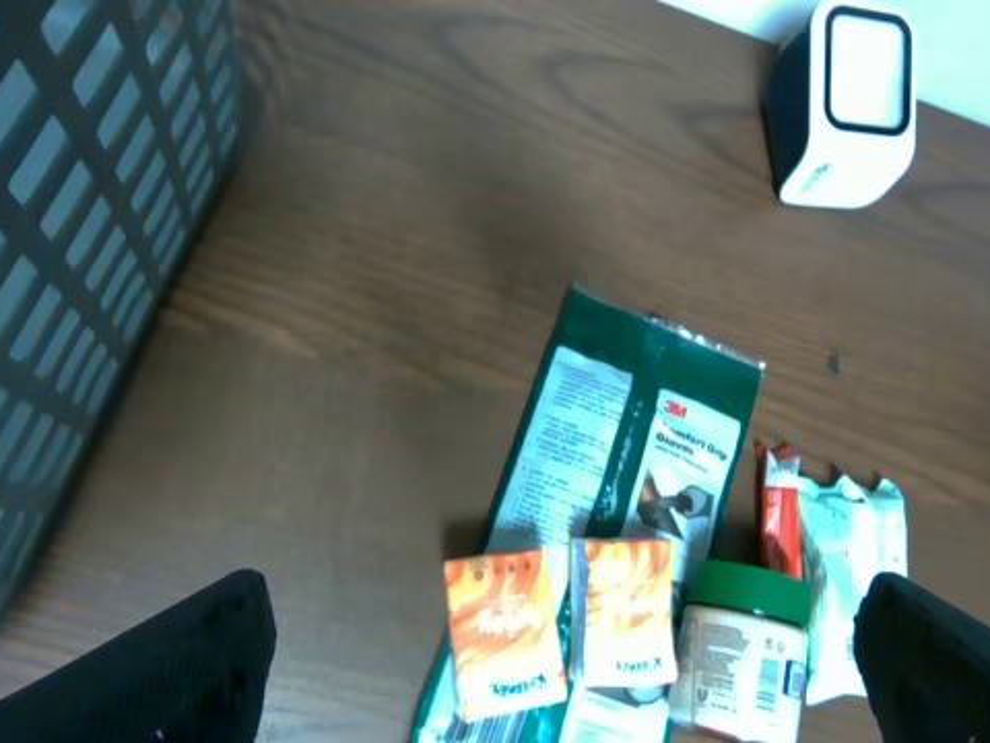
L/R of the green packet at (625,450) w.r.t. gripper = right
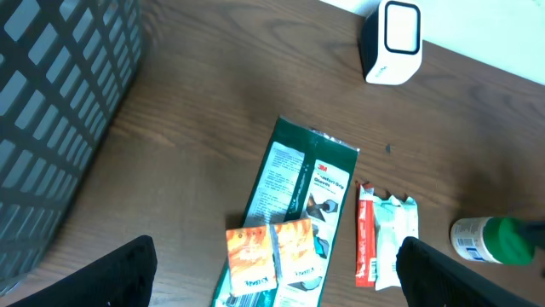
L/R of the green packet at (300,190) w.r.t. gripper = right
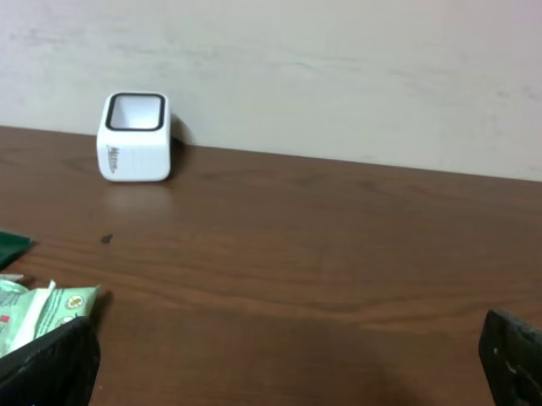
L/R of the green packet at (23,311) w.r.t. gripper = left
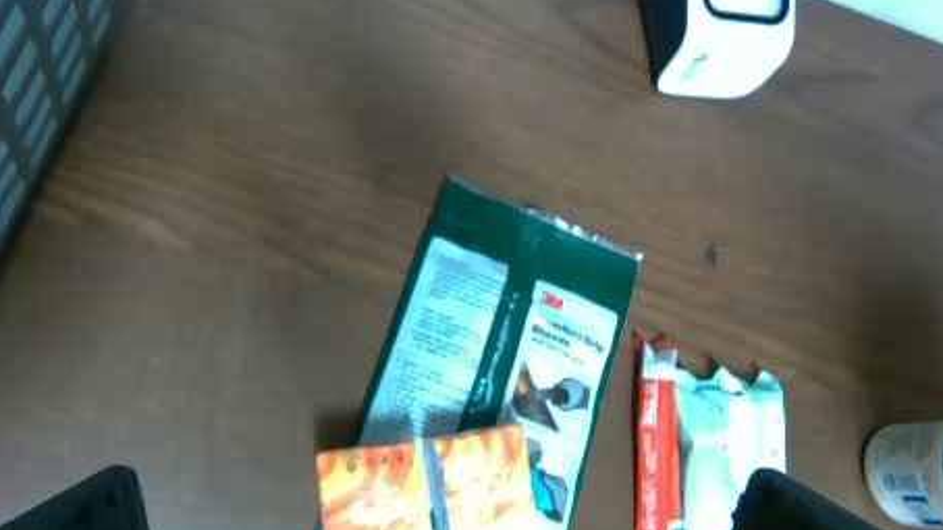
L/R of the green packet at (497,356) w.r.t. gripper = right
